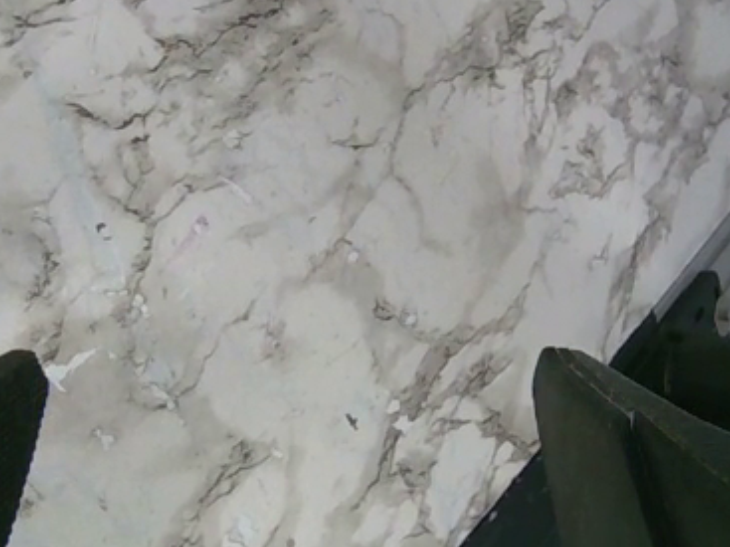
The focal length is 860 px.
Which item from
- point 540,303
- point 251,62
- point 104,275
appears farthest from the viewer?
point 540,303

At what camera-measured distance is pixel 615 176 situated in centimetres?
52.1

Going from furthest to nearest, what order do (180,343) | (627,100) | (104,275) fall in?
(627,100), (180,343), (104,275)

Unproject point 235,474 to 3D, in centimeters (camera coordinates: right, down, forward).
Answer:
(-4.5, 7.0, 30.2)

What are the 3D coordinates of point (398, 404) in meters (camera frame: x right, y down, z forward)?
(0.014, 0.056, 0.369)

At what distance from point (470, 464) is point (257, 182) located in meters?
0.181

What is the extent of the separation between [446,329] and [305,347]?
9.0cm

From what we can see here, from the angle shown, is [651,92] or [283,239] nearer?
[283,239]

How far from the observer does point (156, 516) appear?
10.89 inches

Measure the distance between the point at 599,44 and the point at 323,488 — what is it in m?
0.316

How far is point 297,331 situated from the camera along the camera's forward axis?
325mm

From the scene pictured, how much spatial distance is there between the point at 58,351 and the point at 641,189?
406mm

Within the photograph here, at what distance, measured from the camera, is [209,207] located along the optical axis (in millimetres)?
293

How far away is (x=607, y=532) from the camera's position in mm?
117

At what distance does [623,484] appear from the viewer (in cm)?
11.1

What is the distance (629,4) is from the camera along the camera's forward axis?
1.761 feet

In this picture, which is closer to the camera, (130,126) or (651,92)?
(130,126)

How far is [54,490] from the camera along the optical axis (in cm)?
25.0

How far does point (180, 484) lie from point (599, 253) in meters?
0.309

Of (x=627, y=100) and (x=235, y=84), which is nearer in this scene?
(x=235, y=84)

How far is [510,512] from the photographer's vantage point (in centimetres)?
43.6

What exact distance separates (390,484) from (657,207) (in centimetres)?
30.0

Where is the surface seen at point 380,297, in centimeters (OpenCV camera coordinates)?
(0.6, 1.0, 36.1)
